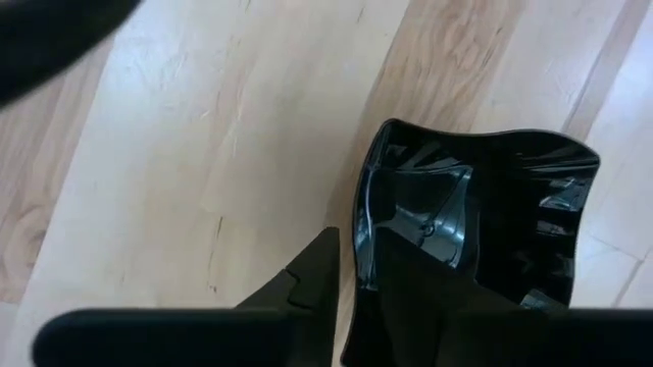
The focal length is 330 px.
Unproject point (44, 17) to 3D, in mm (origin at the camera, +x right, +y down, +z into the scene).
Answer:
(-90, -54, 104)

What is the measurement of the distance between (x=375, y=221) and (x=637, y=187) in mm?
161

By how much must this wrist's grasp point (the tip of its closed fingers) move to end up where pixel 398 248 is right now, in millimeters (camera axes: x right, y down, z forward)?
(8, -3, -22)

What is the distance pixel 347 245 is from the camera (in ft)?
0.472

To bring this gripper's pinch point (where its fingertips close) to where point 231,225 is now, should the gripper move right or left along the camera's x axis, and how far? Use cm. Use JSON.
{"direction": "left", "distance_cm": 4.9}

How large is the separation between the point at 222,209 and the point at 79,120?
5.7cm

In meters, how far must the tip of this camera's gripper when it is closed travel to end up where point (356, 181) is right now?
0.034

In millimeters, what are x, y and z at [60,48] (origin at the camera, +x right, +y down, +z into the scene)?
(-88, -46, 107)

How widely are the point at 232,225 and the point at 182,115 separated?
4.6 cm

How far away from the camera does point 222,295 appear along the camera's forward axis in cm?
13.7

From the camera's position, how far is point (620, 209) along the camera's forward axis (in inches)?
6.93

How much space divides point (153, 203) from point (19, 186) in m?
0.043

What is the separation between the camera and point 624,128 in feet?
0.539

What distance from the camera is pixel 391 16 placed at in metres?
0.128

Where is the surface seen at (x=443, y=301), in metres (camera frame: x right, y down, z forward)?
(0.021, 0.021, 0.061)

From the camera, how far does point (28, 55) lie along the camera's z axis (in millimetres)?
105

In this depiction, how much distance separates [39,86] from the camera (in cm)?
10.8

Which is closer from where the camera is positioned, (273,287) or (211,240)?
(273,287)

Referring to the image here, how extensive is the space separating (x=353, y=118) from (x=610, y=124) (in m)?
0.133

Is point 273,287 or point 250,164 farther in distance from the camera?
point 250,164

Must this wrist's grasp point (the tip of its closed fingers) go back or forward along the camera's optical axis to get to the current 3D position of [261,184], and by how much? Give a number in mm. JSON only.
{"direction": "forward", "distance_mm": 21}

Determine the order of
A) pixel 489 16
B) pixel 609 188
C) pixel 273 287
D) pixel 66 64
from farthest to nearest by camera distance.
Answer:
1. pixel 609 188
2. pixel 489 16
3. pixel 66 64
4. pixel 273 287

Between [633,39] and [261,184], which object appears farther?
[633,39]

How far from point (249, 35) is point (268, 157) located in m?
0.045

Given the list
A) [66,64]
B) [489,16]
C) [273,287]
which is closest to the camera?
[273,287]

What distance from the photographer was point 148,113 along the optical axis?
4.59 inches

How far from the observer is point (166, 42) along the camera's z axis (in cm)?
11.3
